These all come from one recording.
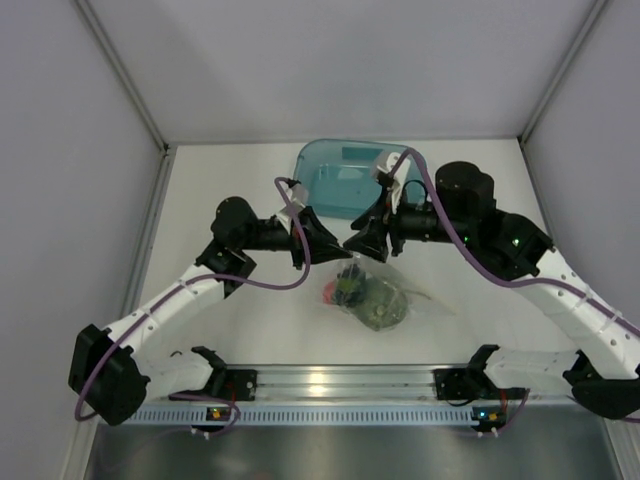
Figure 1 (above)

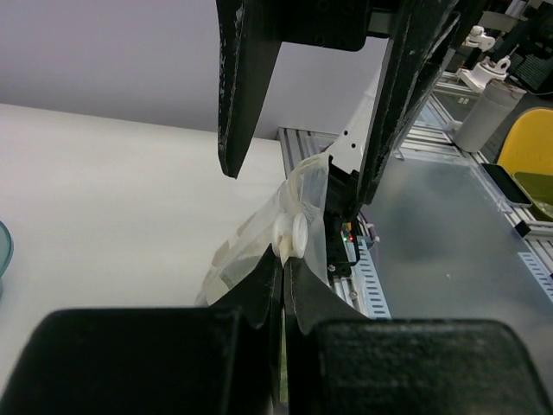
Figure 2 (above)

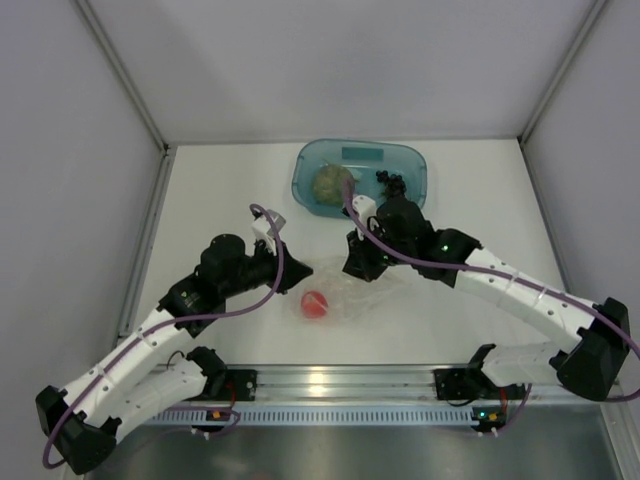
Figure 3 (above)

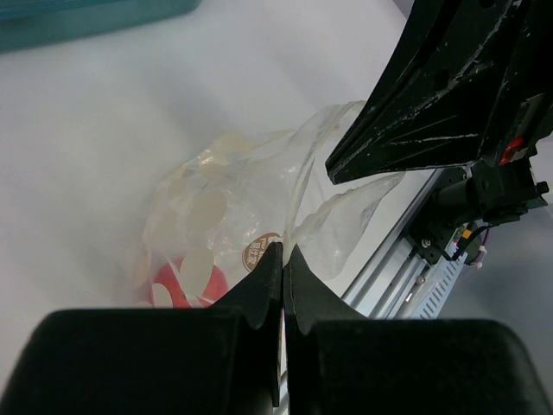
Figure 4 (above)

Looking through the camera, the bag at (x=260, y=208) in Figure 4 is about 38 cm away.
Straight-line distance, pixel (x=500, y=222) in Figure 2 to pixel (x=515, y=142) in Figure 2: 83 cm.
